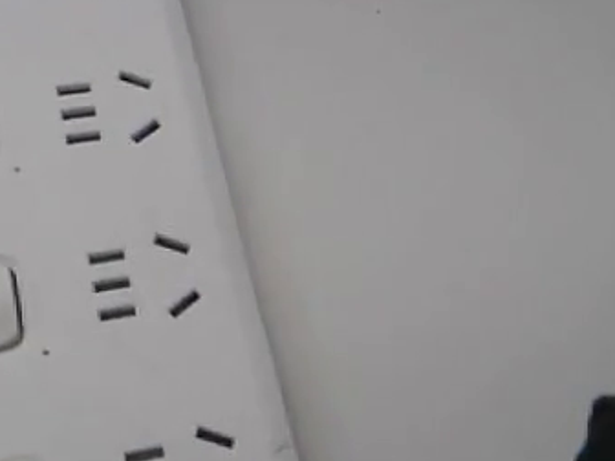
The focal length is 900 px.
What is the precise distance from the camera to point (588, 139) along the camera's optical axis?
25.0 cm

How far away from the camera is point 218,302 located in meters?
0.186

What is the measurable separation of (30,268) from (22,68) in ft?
0.158

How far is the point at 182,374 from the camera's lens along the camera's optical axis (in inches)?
7.02

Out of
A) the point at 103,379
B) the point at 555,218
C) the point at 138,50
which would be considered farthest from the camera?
the point at 555,218

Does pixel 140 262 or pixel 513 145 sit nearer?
pixel 140 262

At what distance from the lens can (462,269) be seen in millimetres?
227

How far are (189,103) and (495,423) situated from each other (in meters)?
0.102

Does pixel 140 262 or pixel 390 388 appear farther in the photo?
pixel 390 388

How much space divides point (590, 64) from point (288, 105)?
8.6 centimetres

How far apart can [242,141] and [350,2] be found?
54 millimetres

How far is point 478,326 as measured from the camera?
22.2cm

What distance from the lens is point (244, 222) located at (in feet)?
0.727

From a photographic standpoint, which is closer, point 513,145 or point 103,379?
point 103,379

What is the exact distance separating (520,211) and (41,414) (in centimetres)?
13.1

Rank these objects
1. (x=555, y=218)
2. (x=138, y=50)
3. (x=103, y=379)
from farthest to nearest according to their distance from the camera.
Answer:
(x=555, y=218) → (x=138, y=50) → (x=103, y=379)

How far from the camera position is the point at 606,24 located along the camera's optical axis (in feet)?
0.874

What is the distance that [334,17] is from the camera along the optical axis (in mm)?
251

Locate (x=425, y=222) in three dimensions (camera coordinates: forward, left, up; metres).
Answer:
(0.231, -0.029, 0.002)

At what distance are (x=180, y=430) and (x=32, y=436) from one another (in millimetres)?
29

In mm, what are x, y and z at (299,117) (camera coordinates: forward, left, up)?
(236, 2, 29)

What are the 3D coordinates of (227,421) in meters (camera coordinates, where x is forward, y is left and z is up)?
(0.176, 0.016, -0.038)

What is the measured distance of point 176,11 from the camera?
21.5 centimetres
